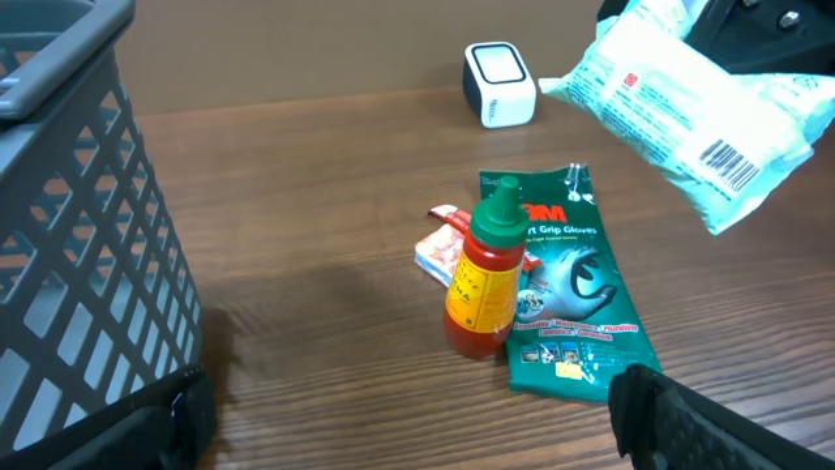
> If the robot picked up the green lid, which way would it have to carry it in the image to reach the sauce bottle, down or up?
down
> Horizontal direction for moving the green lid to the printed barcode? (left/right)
right
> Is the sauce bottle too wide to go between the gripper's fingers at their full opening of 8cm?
No.
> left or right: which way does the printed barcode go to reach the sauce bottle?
left
